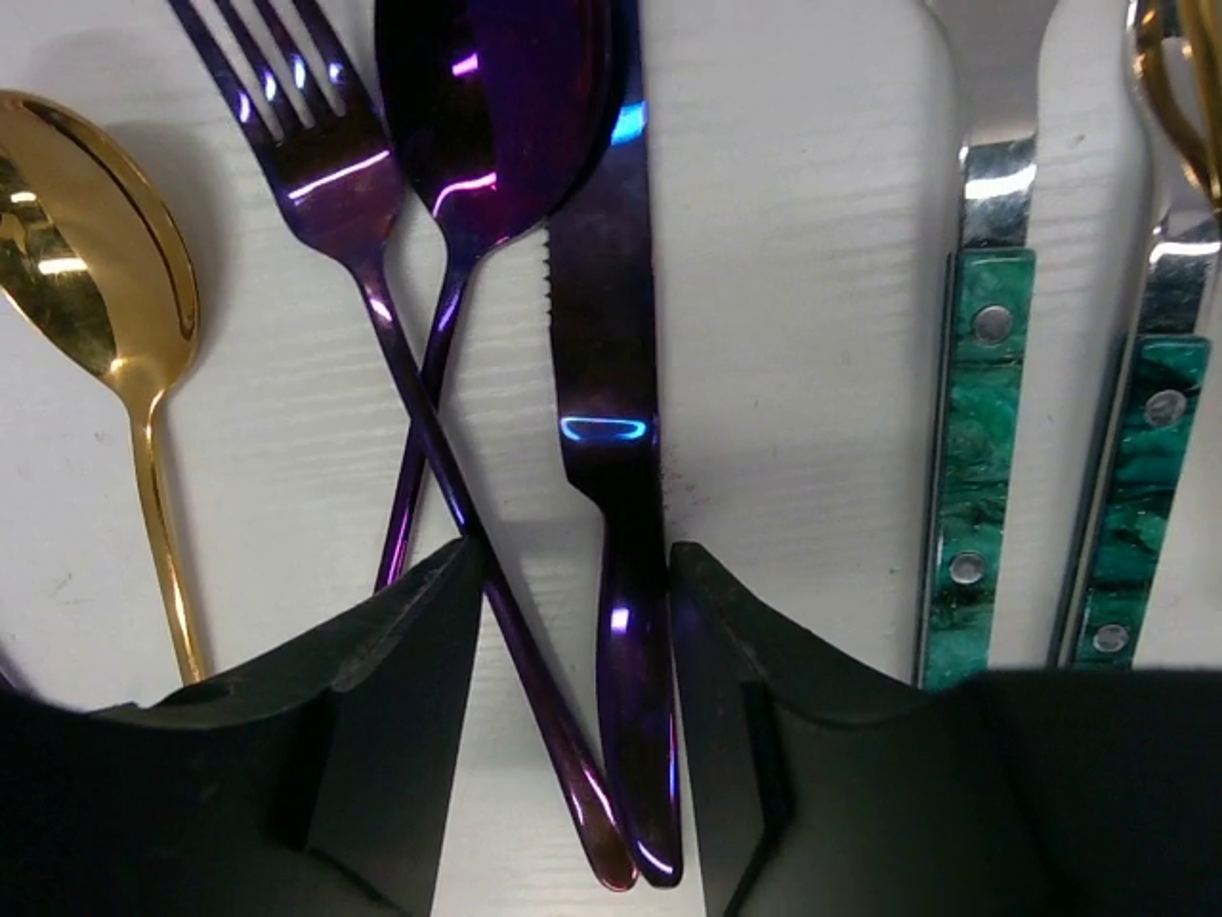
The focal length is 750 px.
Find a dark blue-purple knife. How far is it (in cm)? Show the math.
Position in the image: (600, 239)
Endpoints: (561, 447), (657, 442)
Size in pixels = √((657 − 561)² + (447 − 442)²) = 96 px
Real size ≈ 1.8 cm
Distance = focal length × real size / size in pixels = 750 × 1.8 / 96 = 14.1 cm
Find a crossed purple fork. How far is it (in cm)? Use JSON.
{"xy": [329, 167], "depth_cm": 12.7}
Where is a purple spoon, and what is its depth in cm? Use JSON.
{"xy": [493, 85], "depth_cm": 11.9}
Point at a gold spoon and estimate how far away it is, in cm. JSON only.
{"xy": [96, 266], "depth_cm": 12.2}
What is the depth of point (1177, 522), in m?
0.142
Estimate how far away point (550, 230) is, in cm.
13.2
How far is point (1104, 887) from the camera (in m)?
0.028
